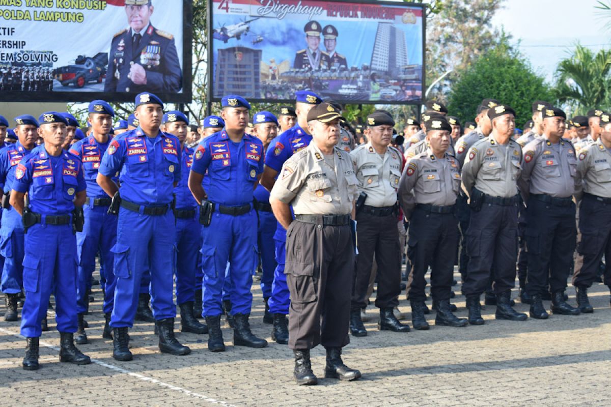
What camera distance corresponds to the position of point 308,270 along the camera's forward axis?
6.42 m

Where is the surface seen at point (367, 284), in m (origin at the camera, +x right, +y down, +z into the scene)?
(0.64, 0.83, 8.52)

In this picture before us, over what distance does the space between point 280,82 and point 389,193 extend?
10.2 meters

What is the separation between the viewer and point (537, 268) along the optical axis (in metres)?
9.48

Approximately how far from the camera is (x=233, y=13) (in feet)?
57.3

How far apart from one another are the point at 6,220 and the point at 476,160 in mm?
5268

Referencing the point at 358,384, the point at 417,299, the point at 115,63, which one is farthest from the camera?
the point at 115,63

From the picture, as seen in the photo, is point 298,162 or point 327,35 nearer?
point 298,162

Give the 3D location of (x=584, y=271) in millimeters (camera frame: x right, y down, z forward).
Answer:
(3283, 799, 9812)

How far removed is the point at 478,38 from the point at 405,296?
1503 inches

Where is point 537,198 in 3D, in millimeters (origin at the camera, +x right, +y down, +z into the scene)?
(2619, -60, 9406)

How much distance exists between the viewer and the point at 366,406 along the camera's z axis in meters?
5.84

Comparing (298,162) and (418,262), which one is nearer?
(298,162)

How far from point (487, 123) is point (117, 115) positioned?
14642 mm

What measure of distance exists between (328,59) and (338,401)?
13.5m

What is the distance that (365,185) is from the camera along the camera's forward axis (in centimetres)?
834

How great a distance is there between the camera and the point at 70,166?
7.34 m

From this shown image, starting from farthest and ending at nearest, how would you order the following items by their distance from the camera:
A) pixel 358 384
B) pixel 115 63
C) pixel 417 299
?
pixel 115 63
pixel 417 299
pixel 358 384

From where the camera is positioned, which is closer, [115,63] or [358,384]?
[358,384]

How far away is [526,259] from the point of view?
10.6 metres

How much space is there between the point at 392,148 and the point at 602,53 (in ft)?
50.1

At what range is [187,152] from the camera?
373 inches

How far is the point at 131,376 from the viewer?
21.9 ft
